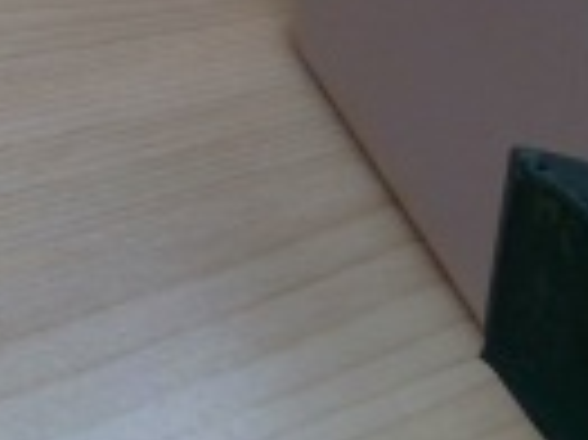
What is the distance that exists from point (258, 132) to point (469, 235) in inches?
2.13

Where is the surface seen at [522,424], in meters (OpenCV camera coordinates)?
(0.045, 0.041, 0.217)

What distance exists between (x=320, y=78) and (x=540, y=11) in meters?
0.07

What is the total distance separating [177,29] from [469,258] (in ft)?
0.30

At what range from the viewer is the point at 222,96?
241 millimetres

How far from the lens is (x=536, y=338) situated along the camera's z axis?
0.10m

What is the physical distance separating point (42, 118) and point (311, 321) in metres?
0.08

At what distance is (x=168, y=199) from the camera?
8.79 inches

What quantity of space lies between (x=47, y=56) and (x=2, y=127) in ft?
0.08

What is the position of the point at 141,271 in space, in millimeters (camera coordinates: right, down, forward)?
(-34, 11, 213)

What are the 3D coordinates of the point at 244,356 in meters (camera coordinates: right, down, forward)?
(-0.011, 0.029, 0.209)

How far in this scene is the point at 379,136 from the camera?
0.23 metres

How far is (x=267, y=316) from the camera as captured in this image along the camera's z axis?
215 mm

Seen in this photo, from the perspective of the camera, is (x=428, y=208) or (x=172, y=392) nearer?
(x=172, y=392)

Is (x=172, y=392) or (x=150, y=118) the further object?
(x=150, y=118)

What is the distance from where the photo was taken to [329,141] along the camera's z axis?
0.24m

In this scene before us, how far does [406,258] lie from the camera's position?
0.23 metres

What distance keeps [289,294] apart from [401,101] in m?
0.05

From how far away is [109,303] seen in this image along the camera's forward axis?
0.681 ft

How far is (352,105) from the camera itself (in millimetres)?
238
